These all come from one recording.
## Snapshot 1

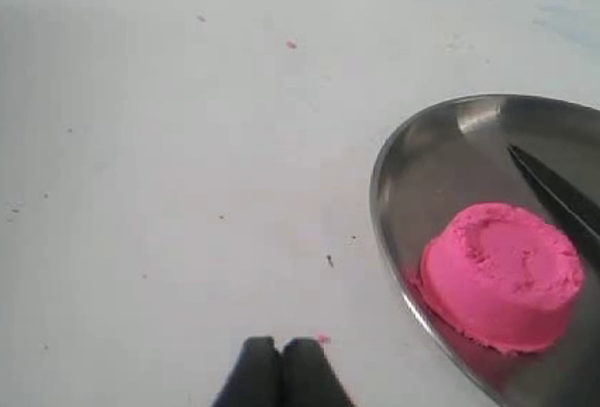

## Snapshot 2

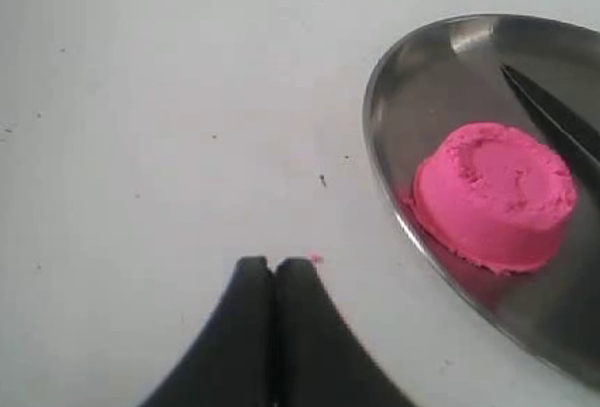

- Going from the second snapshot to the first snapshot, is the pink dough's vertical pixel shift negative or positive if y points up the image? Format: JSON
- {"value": "negative"}
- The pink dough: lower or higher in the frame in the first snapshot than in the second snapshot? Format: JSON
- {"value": "lower"}
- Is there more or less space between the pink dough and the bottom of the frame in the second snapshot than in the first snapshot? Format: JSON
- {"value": "more"}
